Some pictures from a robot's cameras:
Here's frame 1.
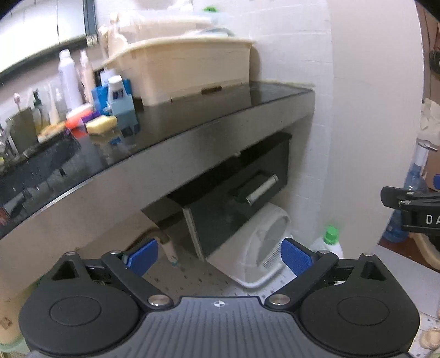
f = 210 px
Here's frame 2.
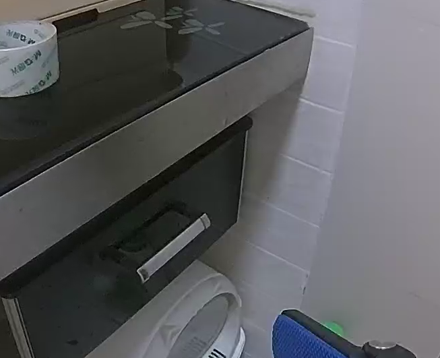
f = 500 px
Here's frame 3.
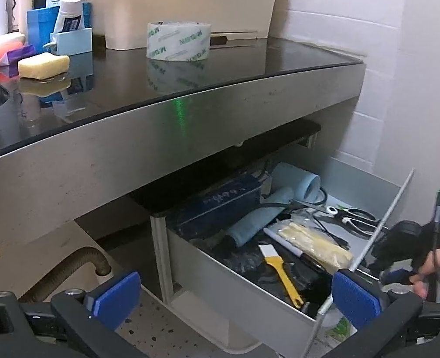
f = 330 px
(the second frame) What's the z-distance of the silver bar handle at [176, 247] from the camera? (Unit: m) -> 0.630m.
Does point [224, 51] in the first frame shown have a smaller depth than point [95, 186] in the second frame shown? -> No.
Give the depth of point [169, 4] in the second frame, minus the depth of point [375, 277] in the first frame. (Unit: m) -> 0.582m.
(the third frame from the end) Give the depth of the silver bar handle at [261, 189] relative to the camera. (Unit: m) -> 0.543m.
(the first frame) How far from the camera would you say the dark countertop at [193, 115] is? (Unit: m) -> 0.304m.
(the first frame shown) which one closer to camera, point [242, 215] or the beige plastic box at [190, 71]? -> The beige plastic box at [190, 71].
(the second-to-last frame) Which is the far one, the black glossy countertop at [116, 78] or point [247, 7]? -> Point [247, 7].
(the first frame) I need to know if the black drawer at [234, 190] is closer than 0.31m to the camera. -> No.
